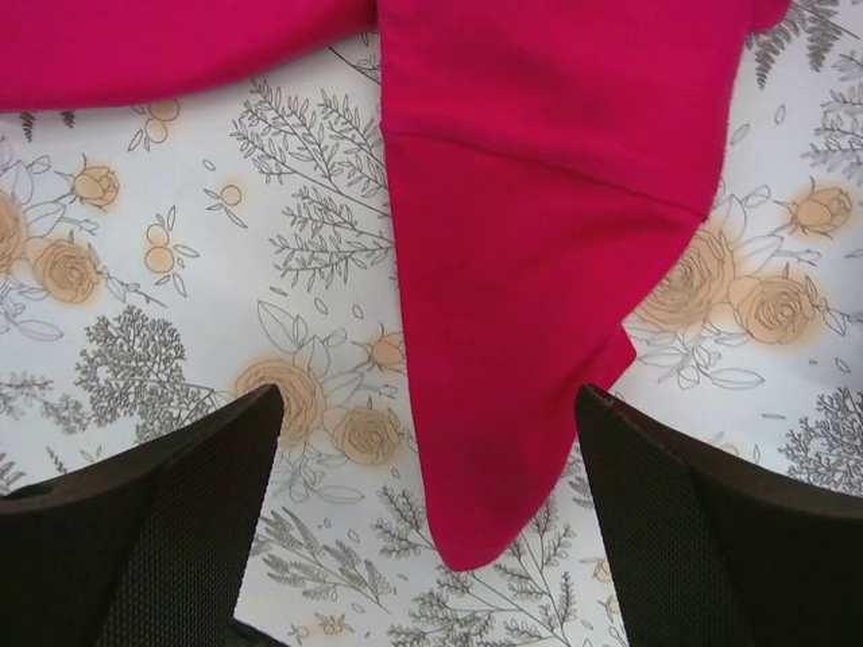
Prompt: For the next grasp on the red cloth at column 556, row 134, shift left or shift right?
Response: Right.

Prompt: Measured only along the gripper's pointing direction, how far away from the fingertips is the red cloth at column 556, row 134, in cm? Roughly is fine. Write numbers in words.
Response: Seven centimetres.

